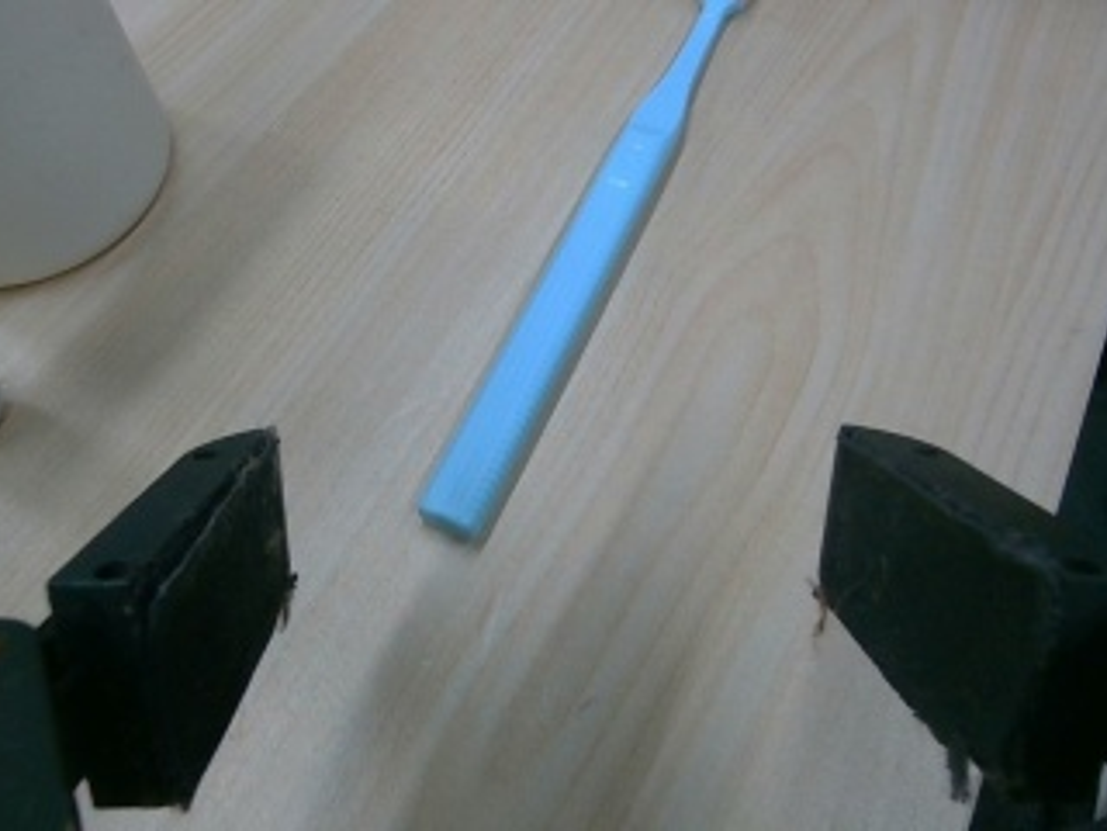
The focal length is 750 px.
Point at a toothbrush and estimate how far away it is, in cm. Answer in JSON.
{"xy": [510, 406], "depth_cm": 14.4}
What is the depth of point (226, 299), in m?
0.17
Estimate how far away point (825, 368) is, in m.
0.15
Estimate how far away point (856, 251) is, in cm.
16.3
